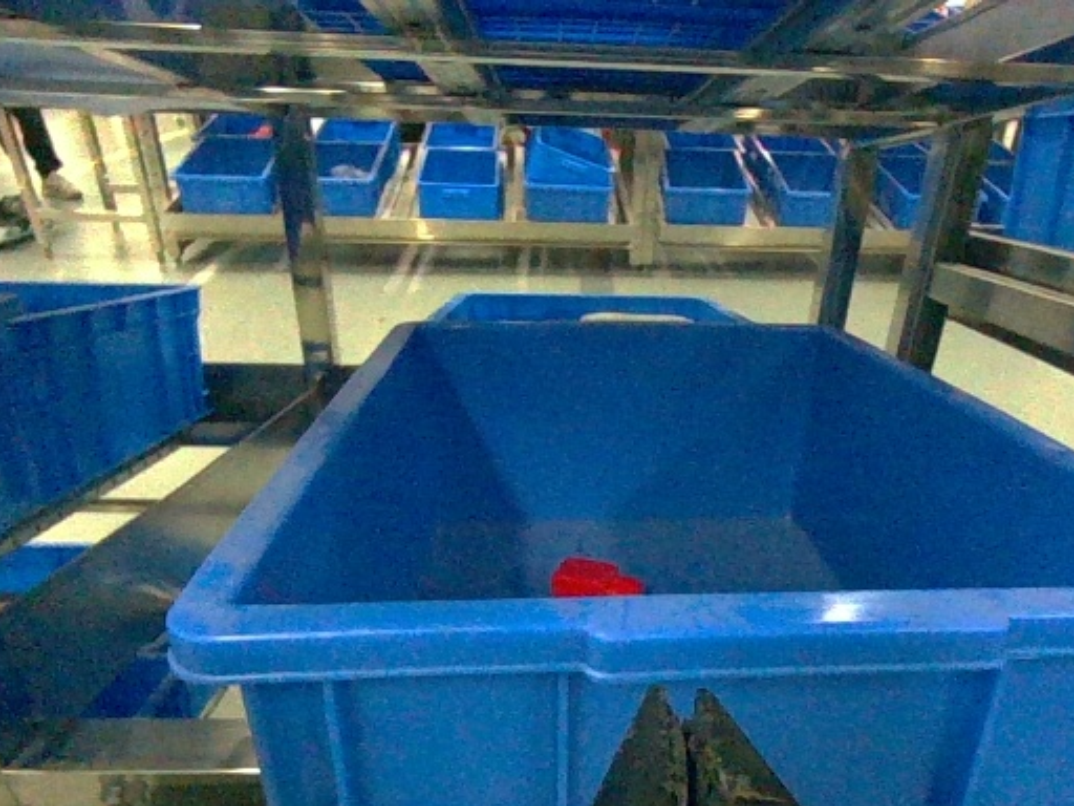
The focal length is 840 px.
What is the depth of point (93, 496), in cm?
82.6
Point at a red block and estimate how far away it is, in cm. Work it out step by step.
Location: (592, 576)
Edge pixels: (552, 577), (632, 577)
Apparent size = 632 − 552 = 80 px
True size ≈ 5.4 cm
Distance from the camera = focal length × true size ÷ apparent size = 840 × 5.4 ÷ 80 = 56.7 cm
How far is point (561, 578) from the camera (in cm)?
56.2
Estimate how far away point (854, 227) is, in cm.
102.7
